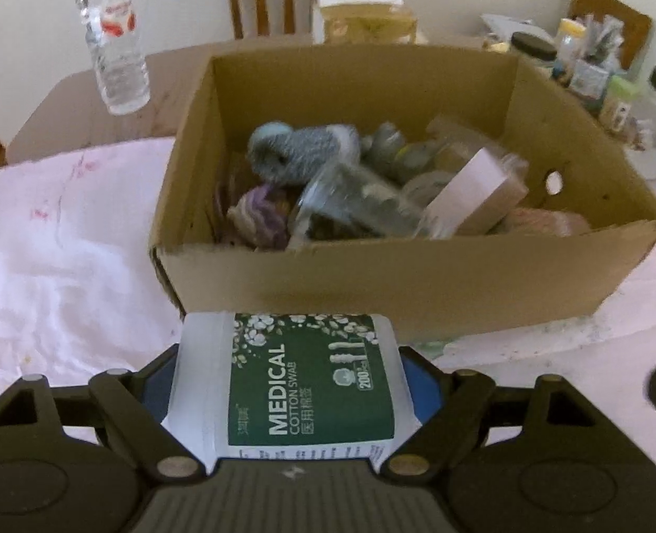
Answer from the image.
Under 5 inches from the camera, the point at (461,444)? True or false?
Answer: true
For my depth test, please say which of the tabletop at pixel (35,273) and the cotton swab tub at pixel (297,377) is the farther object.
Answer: That's the tabletop.
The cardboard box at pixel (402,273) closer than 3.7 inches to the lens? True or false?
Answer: false
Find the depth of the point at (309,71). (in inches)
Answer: It's roughly 11.6 inches from the lens.
